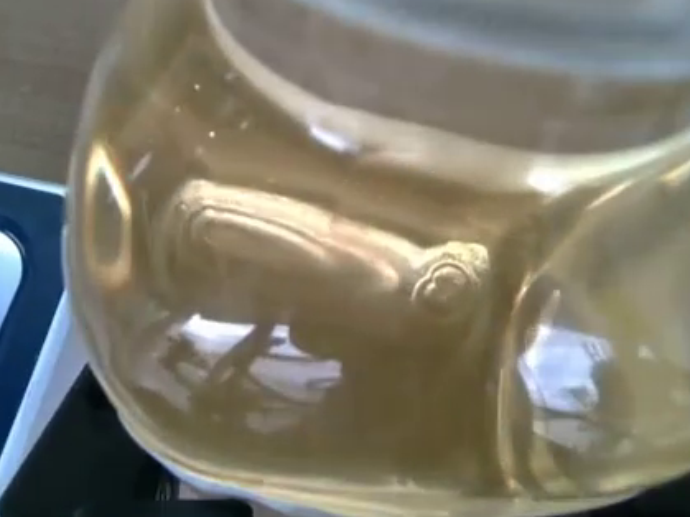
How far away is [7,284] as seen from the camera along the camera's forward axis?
0.353 ft

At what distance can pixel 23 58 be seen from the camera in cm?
22.9

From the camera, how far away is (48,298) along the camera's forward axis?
105 mm

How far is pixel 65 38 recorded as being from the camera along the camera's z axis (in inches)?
9.39

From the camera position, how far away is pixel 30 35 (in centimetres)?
23.6

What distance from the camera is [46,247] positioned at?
0.109 meters

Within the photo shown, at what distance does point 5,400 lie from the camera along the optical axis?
9.6 cm
